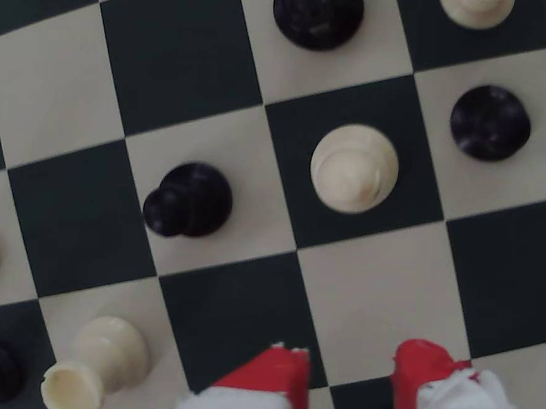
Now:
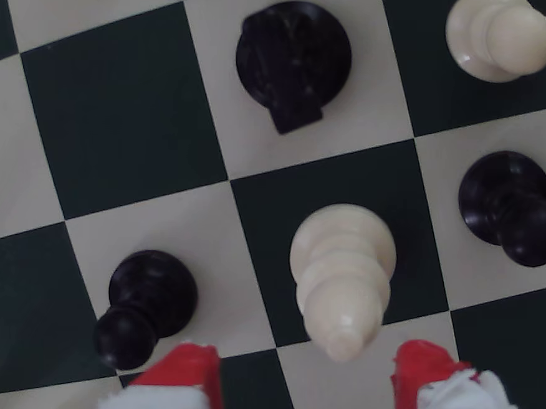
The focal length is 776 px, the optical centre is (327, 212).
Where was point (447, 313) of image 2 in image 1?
[443, 223]
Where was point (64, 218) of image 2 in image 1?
[125, 135]
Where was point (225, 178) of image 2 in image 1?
[261, 103]
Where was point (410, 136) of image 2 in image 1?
[410, 71]
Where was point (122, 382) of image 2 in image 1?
[161, 285]
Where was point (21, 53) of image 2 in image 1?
[100, 3]
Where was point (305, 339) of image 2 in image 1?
[324, 242]
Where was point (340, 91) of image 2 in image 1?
[353, 35]
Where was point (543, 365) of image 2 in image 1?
[528, 278]
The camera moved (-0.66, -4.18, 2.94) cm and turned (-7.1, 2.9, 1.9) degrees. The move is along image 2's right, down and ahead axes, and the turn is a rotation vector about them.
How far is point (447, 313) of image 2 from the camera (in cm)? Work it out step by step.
Same point in image 1: (443, 223)
Lens distortion: small
Without the rotation = (443, 223) rotated by (7.1, -2.9, -1.9) degrees = (402, 124)
Disparity in y = 124 - 313 = -189 px
Pixels from centre = 124 - 212 = -88 px
Depth = (focal length * move down - pixels from centre * move ahead) / disparity = (776 * (-4.18) - (-88) * 2.94) / (-189) = (-3243.68 - (-258.72)) / (-189) = -2984.96 / (-189) = 15.8 cm
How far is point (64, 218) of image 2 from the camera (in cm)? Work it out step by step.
Same point in image 1: (125, 135)
Lens distortion: too large to triangulate
Estimated depth: about 15.4 cm
